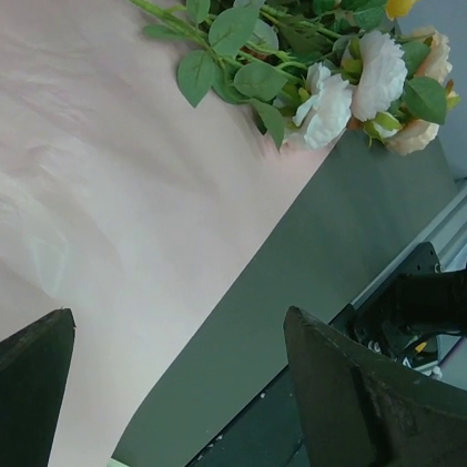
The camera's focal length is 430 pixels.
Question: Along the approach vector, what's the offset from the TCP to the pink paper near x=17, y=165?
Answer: 0.136m ahead.

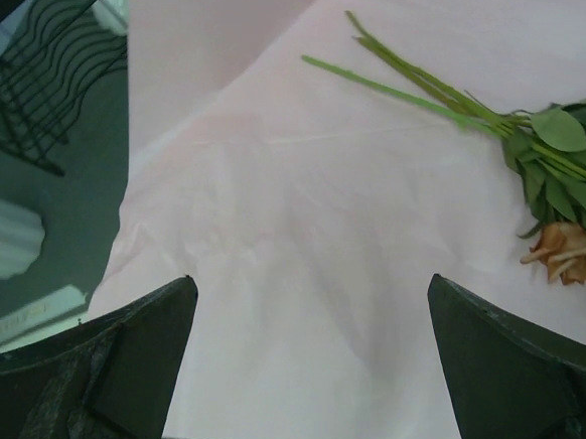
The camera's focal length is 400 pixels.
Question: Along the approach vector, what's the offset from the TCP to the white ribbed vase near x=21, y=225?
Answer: 0.197m ahead.

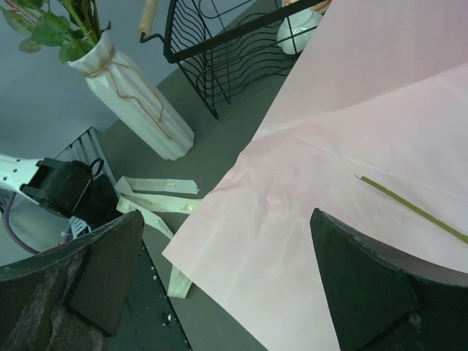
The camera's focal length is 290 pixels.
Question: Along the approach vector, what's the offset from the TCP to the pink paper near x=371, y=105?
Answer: 0.284m ahead.

